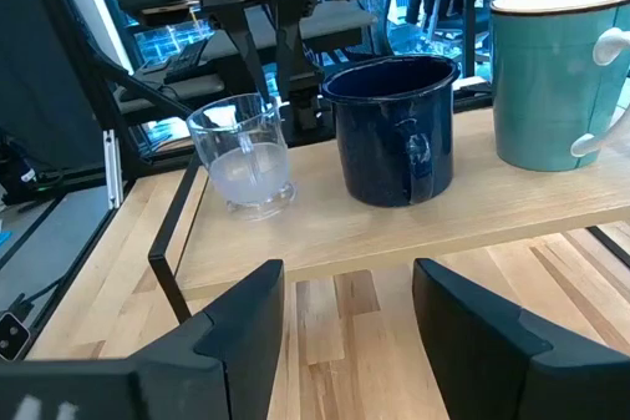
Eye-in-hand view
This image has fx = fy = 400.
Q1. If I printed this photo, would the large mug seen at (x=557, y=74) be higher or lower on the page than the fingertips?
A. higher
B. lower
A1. A

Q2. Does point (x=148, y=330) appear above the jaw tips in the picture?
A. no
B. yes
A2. A

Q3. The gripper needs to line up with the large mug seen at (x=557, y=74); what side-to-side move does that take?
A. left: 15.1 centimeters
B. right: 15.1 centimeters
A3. B

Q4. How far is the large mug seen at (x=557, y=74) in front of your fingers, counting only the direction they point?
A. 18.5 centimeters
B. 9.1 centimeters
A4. A

